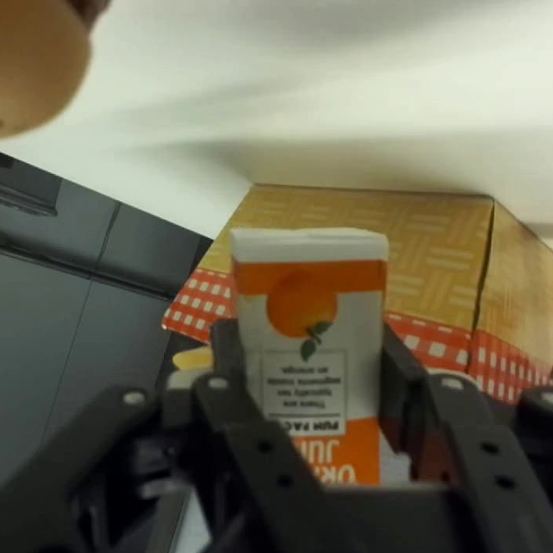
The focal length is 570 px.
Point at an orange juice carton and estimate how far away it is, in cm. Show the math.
Pixel: (308, 270)
Edges: (245, 356), (380, 356)
Apparent size = 380 − 245 = 135 px
Actual size ≈ 3.5 cm
Depth = focal length × actual size / apparent size = 570 × 3.5 / 135 = 14.8 cm
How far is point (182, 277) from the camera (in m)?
3.097
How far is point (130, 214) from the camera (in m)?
2.827
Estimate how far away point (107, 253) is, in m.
2.804
